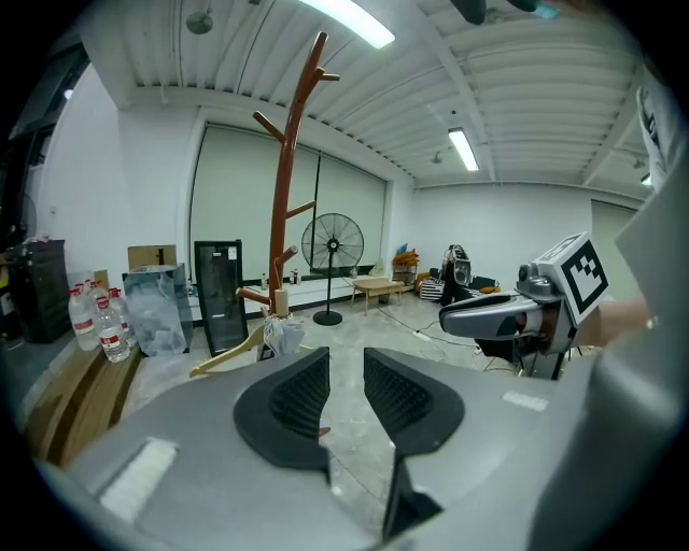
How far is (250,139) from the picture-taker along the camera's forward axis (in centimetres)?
160.7

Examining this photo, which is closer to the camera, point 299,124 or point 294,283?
point 299,124

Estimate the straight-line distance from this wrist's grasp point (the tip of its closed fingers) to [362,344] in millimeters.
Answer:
1731

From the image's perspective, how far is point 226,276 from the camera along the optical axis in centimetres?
115.6

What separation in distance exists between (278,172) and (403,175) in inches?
155.83

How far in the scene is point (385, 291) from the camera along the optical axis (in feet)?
8.383

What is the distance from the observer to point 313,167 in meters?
2.270

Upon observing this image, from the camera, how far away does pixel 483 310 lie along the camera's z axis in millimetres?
135

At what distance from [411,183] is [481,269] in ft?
8.636

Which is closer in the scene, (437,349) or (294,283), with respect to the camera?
(437,349)

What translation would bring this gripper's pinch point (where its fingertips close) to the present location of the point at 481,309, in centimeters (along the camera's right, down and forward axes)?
(13.3, -1.4, 3.0)

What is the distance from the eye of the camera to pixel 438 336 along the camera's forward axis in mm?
1840

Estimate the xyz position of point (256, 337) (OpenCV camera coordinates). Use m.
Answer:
(-0.227, 0.165, 0.361)

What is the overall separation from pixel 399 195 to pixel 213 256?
12.066 feet

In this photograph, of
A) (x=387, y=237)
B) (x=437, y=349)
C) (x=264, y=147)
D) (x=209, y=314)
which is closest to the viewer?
(x=209, y=314)

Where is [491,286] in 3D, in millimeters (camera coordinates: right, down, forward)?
(2962, 306, 2686)

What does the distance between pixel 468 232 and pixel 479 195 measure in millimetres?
884

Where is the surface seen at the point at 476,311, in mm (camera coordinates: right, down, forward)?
(133, 41, 139)

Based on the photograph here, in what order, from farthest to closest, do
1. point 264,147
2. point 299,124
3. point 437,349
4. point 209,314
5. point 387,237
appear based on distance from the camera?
point 387,237 → point 264,147 → point 437,349 → point 209,314 → point 299,124

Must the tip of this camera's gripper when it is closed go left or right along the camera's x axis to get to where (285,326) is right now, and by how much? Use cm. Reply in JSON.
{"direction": "left", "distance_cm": 14.3}

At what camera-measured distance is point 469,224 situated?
3.019m

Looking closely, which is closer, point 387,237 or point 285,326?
point 285,326

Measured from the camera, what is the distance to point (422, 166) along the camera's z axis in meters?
2.965

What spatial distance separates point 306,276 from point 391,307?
1.574m

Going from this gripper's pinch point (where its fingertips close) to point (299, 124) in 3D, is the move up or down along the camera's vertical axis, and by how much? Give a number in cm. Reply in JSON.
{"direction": "up", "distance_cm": 39.9}

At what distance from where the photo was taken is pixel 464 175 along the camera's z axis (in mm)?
2807

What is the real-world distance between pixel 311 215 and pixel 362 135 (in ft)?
5.248
